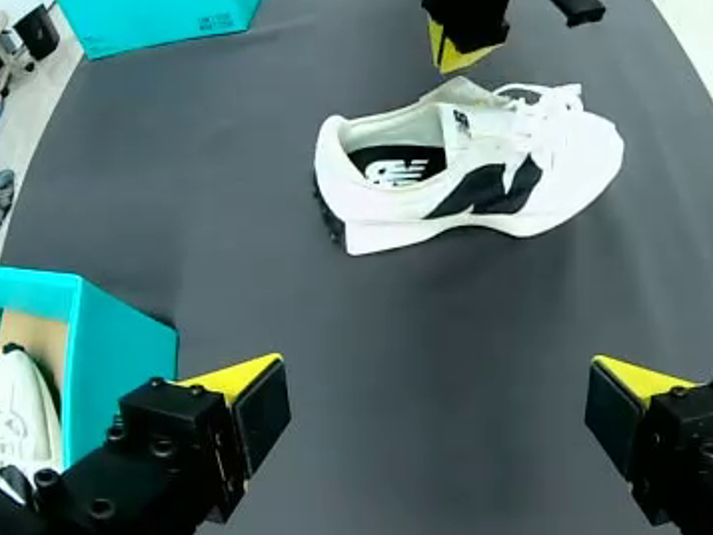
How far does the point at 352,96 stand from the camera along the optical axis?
440 millimetres

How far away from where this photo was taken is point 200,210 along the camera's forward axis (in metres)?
0.406

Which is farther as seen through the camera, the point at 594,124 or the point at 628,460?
the point at 594,124

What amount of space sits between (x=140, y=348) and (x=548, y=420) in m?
0.329

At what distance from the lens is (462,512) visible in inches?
11.41

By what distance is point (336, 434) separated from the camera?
323mm

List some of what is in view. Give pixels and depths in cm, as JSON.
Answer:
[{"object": "shoe", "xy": [476, 164], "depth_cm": 29.6}]

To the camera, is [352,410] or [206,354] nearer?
[352,410]

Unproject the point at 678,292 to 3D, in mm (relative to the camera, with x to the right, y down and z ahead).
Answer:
(306, 36, 322)

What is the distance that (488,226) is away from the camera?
36.7 cm

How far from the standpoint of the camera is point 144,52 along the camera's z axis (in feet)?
1.686

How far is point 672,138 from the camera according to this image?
382mm

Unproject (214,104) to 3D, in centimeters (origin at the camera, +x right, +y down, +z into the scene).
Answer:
(-17.5, -18.3, 45.6)

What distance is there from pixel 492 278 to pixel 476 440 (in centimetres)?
14.0

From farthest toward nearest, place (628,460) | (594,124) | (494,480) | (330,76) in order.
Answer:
(330,76)
(594,124)
(494,480)
(628,460)

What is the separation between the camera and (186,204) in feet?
1.346

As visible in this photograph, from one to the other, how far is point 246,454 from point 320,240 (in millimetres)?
300

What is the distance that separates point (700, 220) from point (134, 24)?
30.54 inches
